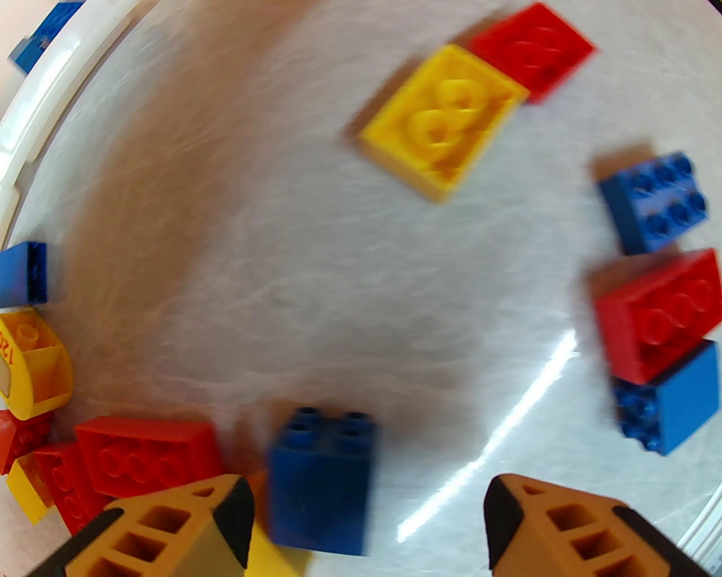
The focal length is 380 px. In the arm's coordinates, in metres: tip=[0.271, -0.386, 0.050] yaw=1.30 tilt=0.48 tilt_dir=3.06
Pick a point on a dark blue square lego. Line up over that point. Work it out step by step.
Dark blue square lego: at (319, 460)
Going straight down, the gripper lands at: (342, 464)
Gap right in the picture ≈ -0.007 m
Gap up in the picture ≈ 0.001 m
Picture right, in the arm's axes = (cos(yaw), sin(yaw)) = (cos(1.30), sin(1.30)) = (0.267, 0.964)
Picture up, in the arm's axes = (-sin(yaw), cos(yaw)) = (-0.964, 0.267)
Move = gap right × picture right + gap up × picture up = -0.007 × (0.267, 0.964) + 0.001 × (-0.964, 0.267) = (-0.003, -0.006) m
Goal = tip + move = (0.271, -0.386) + (-0.003, -0.006) = (0.268, -0.392) m
Distance to move = √((-0.003)² + (-0.006)²) = 0.007 m
Lined up before the move (within 0.02 m)? 0.007 < 0.02, so yes
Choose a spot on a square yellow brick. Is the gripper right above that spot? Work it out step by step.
Square yellow brick: at (437, 125)
Going straight down, the gripper lands at: (342, 464)
Gap right in the picture ≈ 0.028 m
Gap up in the picture ≈ 0.100 m
Picture right, in the arm's axes = (cos(yaw), sin(yaw)) = (cos(1.30), sin(1.30)) = (0.267, 0.964)
Picture up, in the arm's axes = (-sin(yaw), cos(yaw)) = (-0.964, 0.267)
Move = gap right × picture right + gap up × picture up = 0.028 × (0.267, 0.964) + 0.100 × (-0.964, 0.267) = (-0.089, 0.054) m
Goal = tip + move = (0.271, -0.386) + (-0.089, 0.054) = (0.182, -0.332) m
Distance to move = √((-0.089)² + 0.054²) = 0.104 m
Lined up (within 0.02 m)? 0.104 ≥ 0.02, so no
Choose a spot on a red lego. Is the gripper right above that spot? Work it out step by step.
Red lego: at (532, 47)
Going straight down, the gripper lands at: (342, 464)
Gap right in the picture ≈ 0.068 m
Gap up in the picture ≈ 0.138 m
Picture right, in the arm's axes = (cos(yaw), sin(yaw)) = (cos(1.30), sin(1.30)) = (0.267, 0.964)
Picture up, in the arm's axes = (-sin(yaw), cos(yaw)) = (-0.964, 0.267)
Move = gap right × picture right + gap up × picture up = 0.068 × (0.267, 0.964) + 0.138 × (-0.964, 0.267) = (-0.115, 0.102) m
Goal = tip + move = (0.271, -0.386) + (-0.115, 0.102) = (0.156, -0.284) m
Distance to move = √((-0.115)² + 0.102²) = 0.154 m
Lined up (within 0.02 m)? 0.154 ≥ 0.02, so no
